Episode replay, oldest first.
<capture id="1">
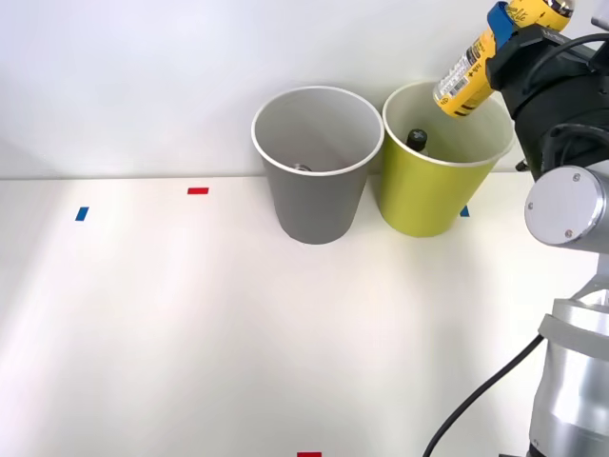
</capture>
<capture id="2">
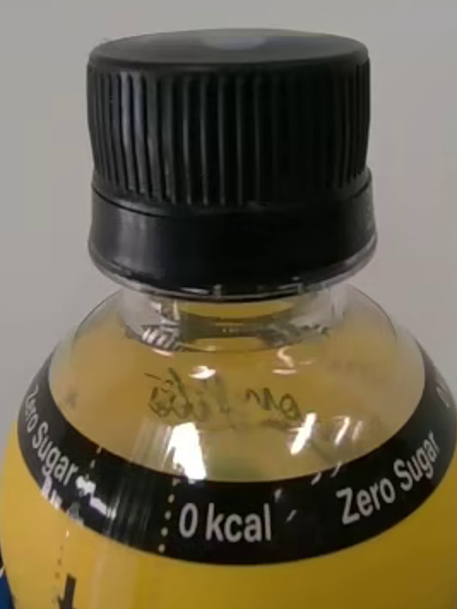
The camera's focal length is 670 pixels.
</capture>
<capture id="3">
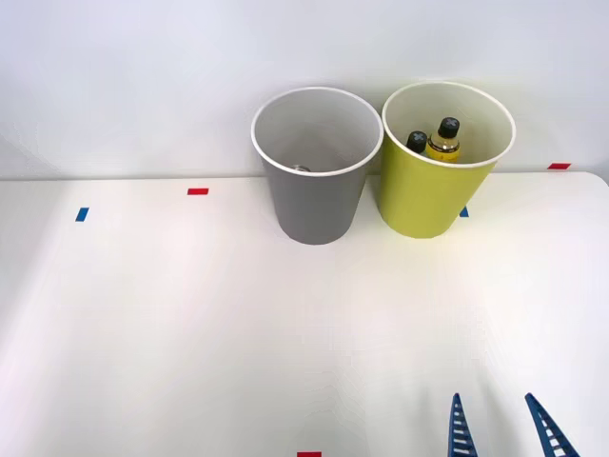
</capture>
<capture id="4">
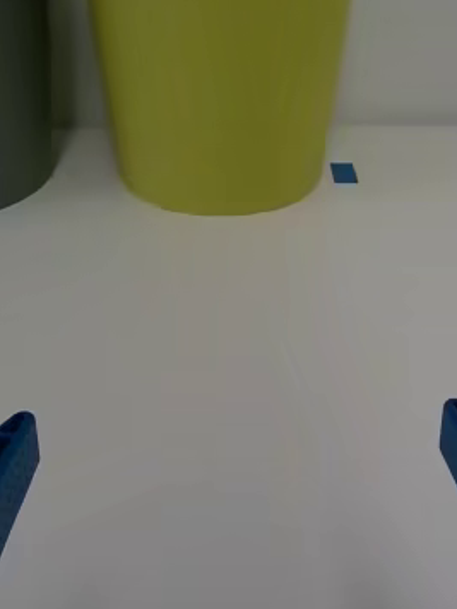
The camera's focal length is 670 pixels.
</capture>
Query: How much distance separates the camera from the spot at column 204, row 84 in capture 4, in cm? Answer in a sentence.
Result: The camera depth at the spot at column 204, row 84 in capture 4 is 40.1 cm.
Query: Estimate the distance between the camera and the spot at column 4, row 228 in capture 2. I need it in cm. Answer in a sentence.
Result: Measured from the camera, the spot at column 4, row 228 in capture 2 is 24.7 cm away.
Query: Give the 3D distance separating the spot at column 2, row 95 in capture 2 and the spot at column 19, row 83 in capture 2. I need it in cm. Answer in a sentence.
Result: The spot at column 19, row 83 in capture 2 lies at a distance from the spot at column 2, row 95 in capture 2 of about 0.8 cm.
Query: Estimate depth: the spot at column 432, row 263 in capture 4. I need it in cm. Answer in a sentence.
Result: Along the camera's viewing axis, the spot at column 432, row 263 in capture 4 is 41.5 cm out.
